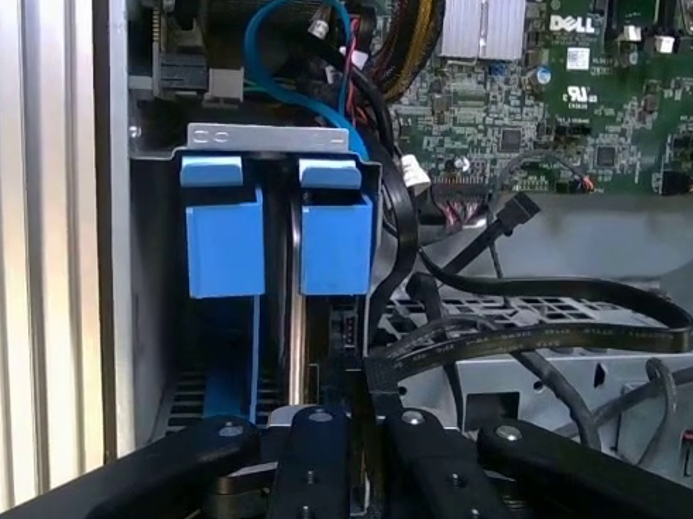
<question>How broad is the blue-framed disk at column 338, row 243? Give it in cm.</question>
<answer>2.1 cm</answer>
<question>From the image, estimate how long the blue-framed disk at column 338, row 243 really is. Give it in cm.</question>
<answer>3.8 cm</answer>
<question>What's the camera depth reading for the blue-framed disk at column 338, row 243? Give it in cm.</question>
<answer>15.7 cm</answer>
